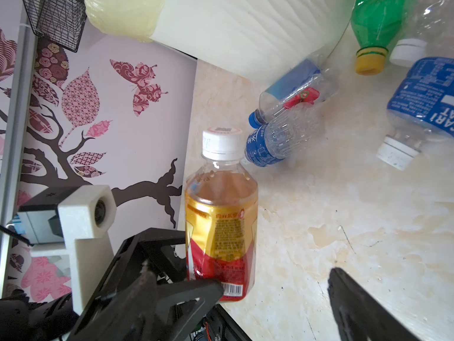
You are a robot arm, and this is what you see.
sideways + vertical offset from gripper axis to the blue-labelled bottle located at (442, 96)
16.3 centimetres to the right, then 6.3 centimetres up
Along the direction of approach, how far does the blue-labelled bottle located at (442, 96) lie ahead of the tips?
around 10.2 centimetres
